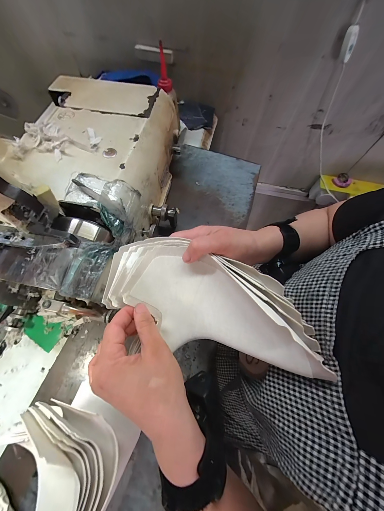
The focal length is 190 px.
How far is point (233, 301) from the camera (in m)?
0.19
